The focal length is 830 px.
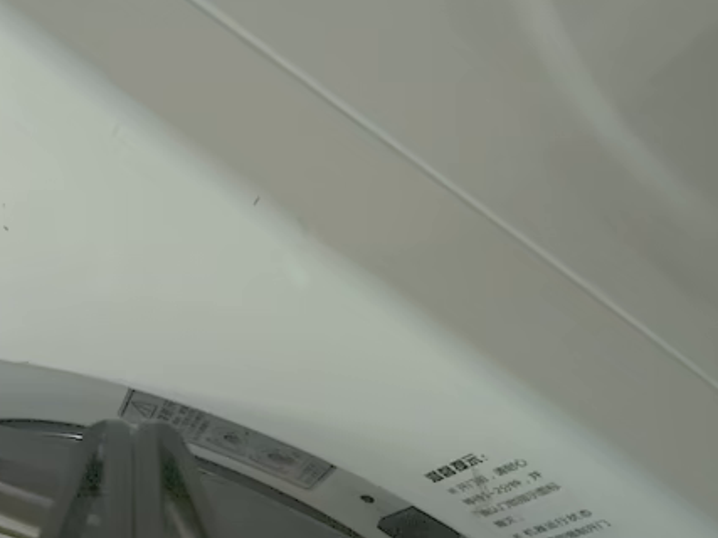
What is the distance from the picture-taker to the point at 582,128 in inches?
12.20

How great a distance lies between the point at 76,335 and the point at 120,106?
0.302 feet

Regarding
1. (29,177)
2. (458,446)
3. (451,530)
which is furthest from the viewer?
(451,530)

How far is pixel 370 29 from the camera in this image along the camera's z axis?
0.875 ft

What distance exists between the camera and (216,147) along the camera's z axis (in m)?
0.21

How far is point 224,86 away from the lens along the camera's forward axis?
0.22 m

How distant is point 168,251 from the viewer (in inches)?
8.89

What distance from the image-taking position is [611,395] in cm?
25.6

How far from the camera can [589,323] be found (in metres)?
0.26

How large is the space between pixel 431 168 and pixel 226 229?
66mm

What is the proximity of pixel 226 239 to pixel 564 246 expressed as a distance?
0.11 metres

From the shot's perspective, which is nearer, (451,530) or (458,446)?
(458,446)

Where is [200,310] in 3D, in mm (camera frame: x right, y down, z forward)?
(-44, 11, 238)

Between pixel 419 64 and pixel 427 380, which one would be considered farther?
pixel 419 64

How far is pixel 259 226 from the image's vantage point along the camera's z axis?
213mm

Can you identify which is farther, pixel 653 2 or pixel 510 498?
pixel 653 2

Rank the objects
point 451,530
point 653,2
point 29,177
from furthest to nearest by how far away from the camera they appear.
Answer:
point 653,2
point 451,530
point 29,177

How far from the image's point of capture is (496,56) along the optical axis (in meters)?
0.30

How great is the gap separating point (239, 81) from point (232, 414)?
105 millimetres

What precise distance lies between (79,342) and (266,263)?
0.08 metres

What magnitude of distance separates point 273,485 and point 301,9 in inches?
6.53

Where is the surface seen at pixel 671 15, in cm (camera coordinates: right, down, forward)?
(12.2, -10.2, 39.3)

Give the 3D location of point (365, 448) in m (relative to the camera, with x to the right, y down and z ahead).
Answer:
(0.002, 0.054, 0.262)
